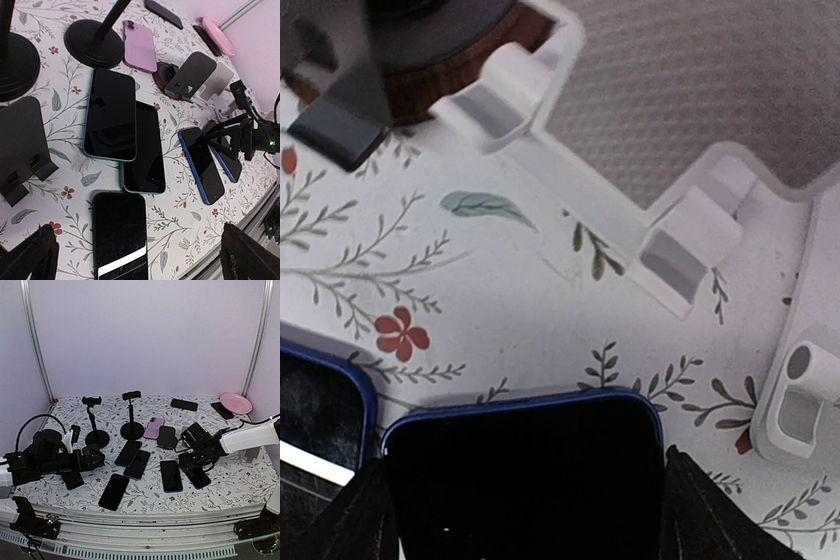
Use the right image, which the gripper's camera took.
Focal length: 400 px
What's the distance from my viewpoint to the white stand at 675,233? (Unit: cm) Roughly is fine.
Roughly 8 centimetres
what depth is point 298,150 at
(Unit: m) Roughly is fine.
Roughly 0.09 metres
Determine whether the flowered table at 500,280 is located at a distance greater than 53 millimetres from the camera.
Yes
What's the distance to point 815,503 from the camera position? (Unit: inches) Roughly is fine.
Roughly 4 inches
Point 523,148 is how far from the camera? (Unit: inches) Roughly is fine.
Roughly 3 inches
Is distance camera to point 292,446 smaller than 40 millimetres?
No
